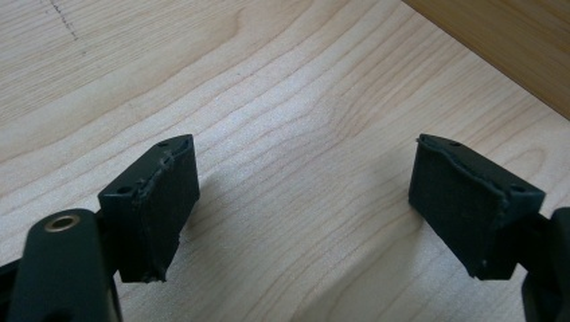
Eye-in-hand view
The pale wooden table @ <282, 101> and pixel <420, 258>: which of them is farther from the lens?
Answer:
The pale wooden table @ <282, 101>.
